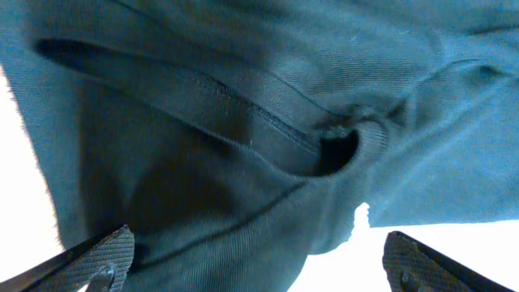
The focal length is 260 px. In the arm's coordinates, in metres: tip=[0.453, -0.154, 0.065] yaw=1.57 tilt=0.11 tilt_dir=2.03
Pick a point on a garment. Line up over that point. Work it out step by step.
Garment: pixel (231, 117)
Where the gripper would land: (248, 162)
Error right in the image ≈ -0.009 m
Error up in the image ≈ 0.027 m
Image right, in the arm's axes = (cos(yaw), sin(yaw)) = (cos(1.57), sin(1.57)) = (0.001, 1.000)
Image up, in the arm's axes = (-sin(yaw), cos(yaw)) = (-1.000, 0.001)
Move = error right · image right + error up · image up = -0.009 · (0.001, 1.000) + 0.027 · (-1.000, 0.001) = (-0.027, -0.009) m
New position = tip + move = (0.453, -0.154) + (-0.027, -0.009) = (0.426, -0.163) m
Length of the move = √((-0.027)² + (-0.009)²) = 0.028 m
Lined up before moving (within 0.02 m)? 0.028 ≥ 0.02, so no
